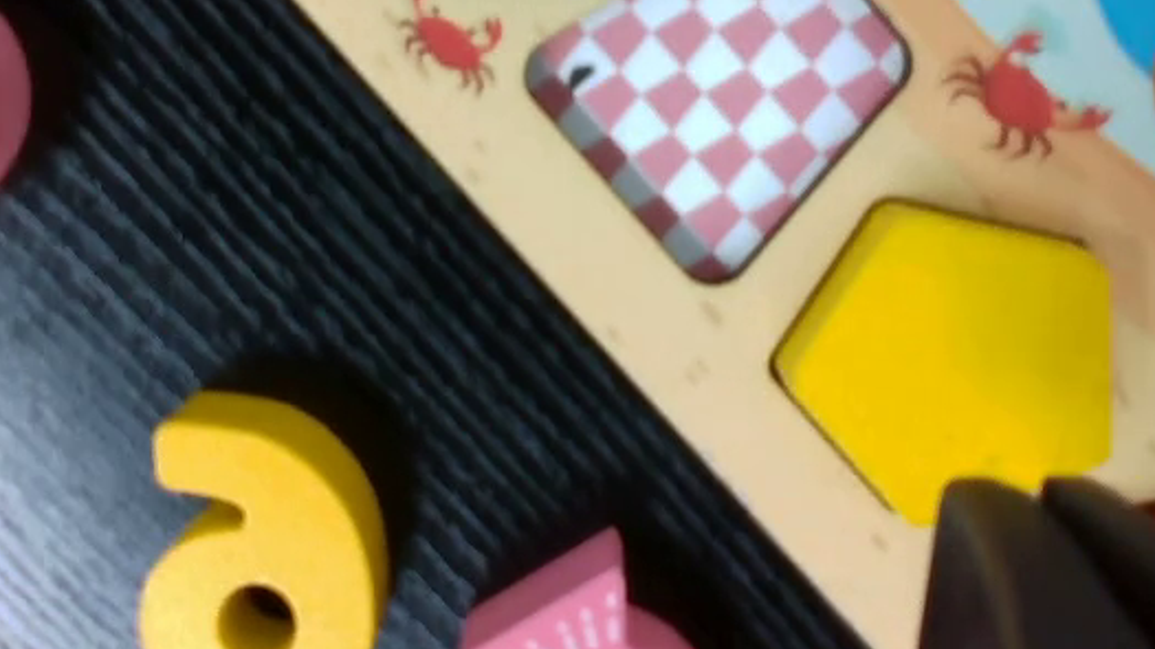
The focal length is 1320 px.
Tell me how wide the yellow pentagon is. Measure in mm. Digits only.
35

